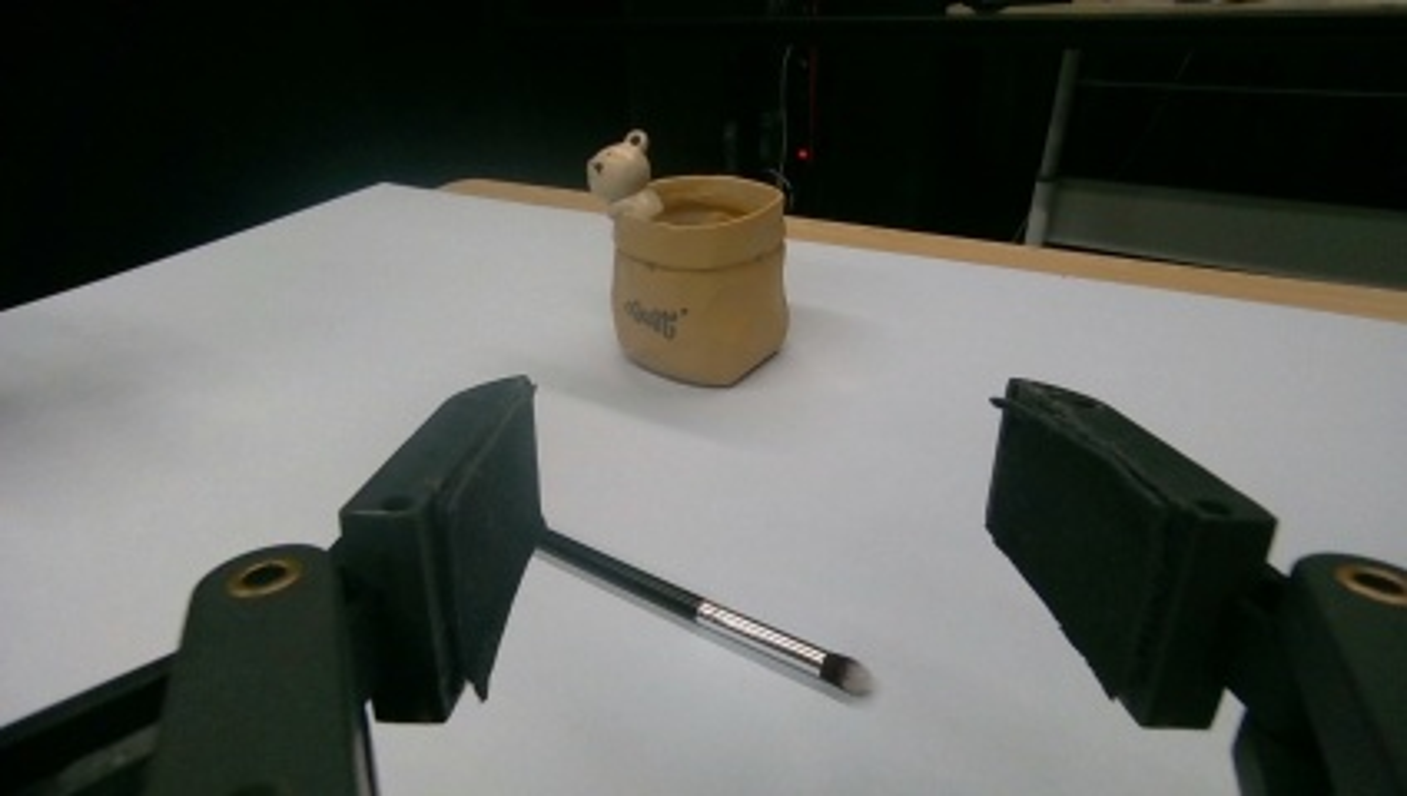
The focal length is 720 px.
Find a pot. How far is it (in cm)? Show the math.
Pixel: (698, 280)
Opposite edges: (615, 281), (781, 281)
Apparent size = 781 − 615 = 166 px
Physical size ≈ 7.5 cm
Depth = focal length × physical size / apparent size = 720 × 7.5 / 166 = 32.5 cm
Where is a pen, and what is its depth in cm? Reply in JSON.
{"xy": [715, 618], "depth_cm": 21.7}
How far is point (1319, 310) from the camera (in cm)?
38.7
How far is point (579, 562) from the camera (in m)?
0.241
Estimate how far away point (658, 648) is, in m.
0.213
